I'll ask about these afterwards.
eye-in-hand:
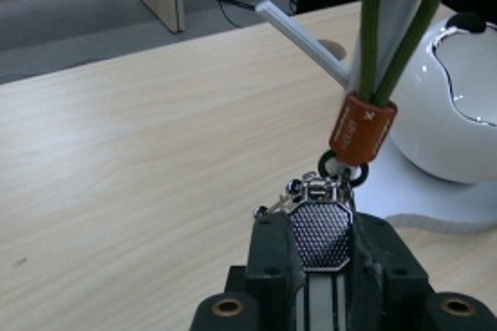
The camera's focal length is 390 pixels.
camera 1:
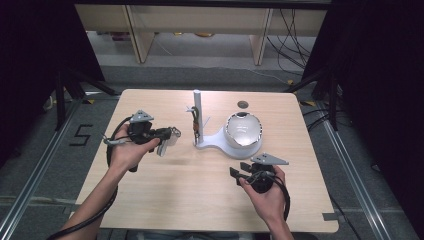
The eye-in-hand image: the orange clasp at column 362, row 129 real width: 2.3 centimeters
